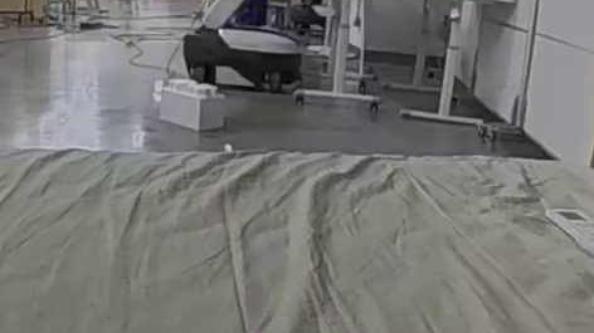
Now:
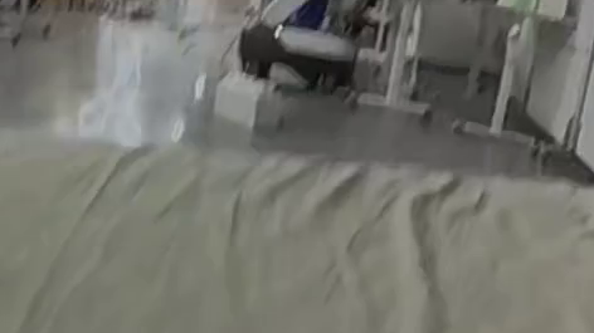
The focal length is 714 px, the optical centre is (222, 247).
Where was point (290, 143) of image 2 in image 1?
[235, 141]
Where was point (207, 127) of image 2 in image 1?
[159, 132]
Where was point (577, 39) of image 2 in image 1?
[517, 18]
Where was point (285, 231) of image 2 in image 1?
[182, 220]
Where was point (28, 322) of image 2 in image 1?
out of view
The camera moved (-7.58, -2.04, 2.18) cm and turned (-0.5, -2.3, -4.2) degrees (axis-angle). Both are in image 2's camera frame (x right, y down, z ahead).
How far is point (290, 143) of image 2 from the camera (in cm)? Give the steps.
In image 1: (235, 141)
Lens distortion: small
Without the rotation = (235, 141) rotated by (0.5, 2.3, 4.2) degrees = (272, 137)
Disparity in x = 272 - 290 = -18 px
Pixels from centre = 272 - 222 = 50 px
Depth = (focal length * move right - pixels from centre * move ahead) / disparity = (714 * (-7.58) - 50 * 2.18) / (-18) = (-5412.12 - 109) / (-18) = -5521.12 / (-18) = 306.7 cm
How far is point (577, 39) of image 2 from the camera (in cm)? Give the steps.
In image 1: (517, 18)
Lens distortion: too large to triangulate
Depth by eye ≈ 335.7 cm
